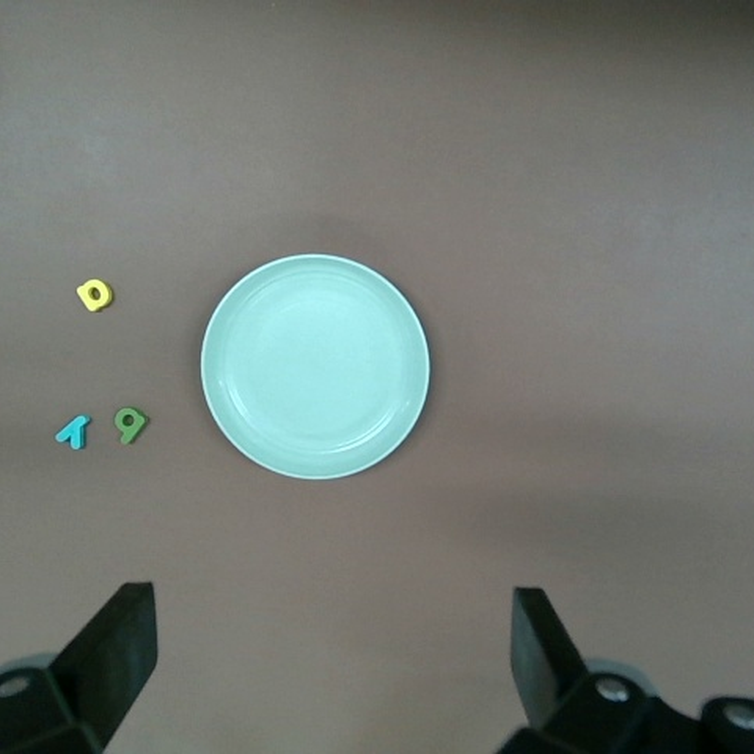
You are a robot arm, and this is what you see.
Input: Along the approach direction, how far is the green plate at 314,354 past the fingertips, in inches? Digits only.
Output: 15.5
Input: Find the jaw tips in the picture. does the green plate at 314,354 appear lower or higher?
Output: higher
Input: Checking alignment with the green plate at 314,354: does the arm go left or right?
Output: left
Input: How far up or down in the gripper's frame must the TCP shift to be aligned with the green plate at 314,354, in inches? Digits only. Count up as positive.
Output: 1.5
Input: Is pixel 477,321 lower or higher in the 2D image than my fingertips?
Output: higher
